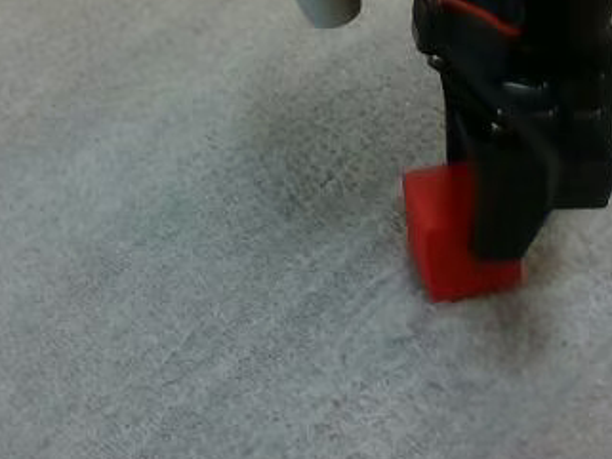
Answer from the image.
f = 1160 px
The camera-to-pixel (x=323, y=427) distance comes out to 38 cm.
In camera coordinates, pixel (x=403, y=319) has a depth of 41 cm.
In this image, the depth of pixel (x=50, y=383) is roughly 40 cm.
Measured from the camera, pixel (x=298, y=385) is 39 cm away.
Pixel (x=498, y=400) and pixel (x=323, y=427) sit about 6 cm from each other.
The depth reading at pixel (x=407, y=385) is 39 cm.
